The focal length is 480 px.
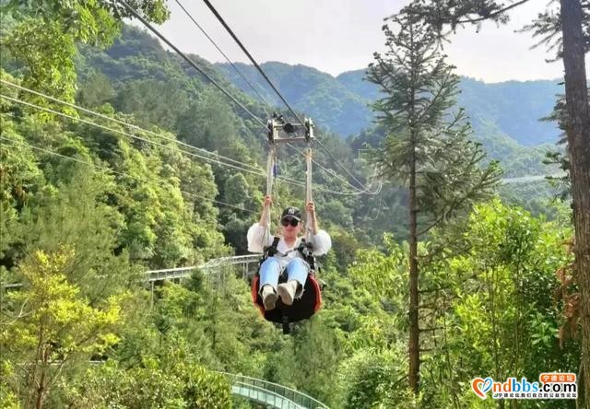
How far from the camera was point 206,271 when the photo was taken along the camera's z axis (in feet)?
91.7

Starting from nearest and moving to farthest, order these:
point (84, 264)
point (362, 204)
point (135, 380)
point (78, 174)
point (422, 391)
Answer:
1. point (422, 391)
2. point (135, 380)
3. point (84, 264)
4. point (78, 174)
5. point (362, 204)

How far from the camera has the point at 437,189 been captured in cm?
1006

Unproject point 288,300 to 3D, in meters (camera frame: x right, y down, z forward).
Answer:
(-0.06, 0.90, 4.47)

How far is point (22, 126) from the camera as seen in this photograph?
25531mm

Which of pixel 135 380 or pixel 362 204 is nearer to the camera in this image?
pixel 135 380

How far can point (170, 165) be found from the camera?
3616 cm

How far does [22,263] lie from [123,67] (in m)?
71.5

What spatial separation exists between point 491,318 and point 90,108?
3747cm

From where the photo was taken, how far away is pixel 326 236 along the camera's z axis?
5.27 m

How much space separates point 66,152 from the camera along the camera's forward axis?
86.7 feet

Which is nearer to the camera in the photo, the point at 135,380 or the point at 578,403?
the point at 578,403

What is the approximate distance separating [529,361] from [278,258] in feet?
13.6

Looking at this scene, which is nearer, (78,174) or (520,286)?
(520,286)

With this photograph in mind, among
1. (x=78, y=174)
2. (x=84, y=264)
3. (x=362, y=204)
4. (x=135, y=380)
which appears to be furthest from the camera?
(x=362, y=204)

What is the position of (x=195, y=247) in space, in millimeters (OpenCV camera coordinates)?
(-7117, 3078, 34344)

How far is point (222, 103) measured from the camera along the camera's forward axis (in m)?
66.3

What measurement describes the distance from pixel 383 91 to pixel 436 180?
219 cm

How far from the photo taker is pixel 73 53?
4902mm

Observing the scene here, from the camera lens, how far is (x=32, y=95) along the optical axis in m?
5.33

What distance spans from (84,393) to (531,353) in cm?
1147

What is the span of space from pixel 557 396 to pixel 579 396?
0.45 m

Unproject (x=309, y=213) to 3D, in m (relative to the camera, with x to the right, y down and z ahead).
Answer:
(0.15, 0.09, 5.11)
